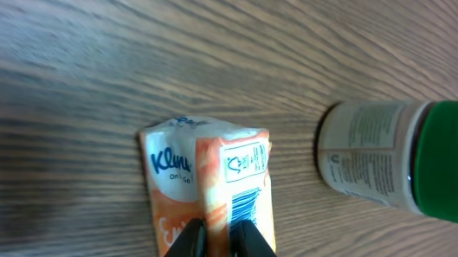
Operator: How far off are the gripper fingertips from the barcode @ (245, 198)? Answer in a sentence.
Robot: The Euclidean distance from the gripper fingertips to the barcode @ (245, 198) is 0.6 inches.
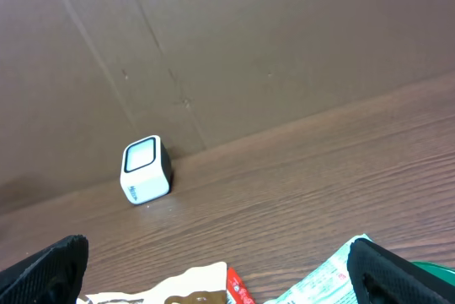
Operator: How far off are the gripper fingertips from the slim red stick packet @ (237, 290)? Answer in a sentence.
Robot: The Euclidean distance from the gripper fingertips to the slim red stick packet @ (237, 290) is 8.3 inches.
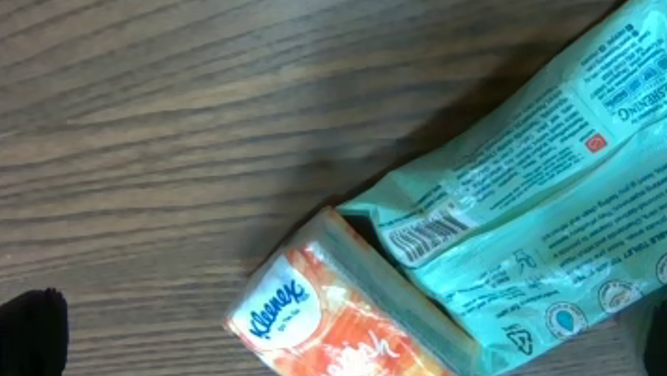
Operator: How far off are the gripper fingertips from the pale teal wrapper @ (630, 165)? Answer in a sentence.
Robot: The Euclidean distance from the gripper fingertips to the pale teal wrapper @ (630, 165) is 4.3 inches.
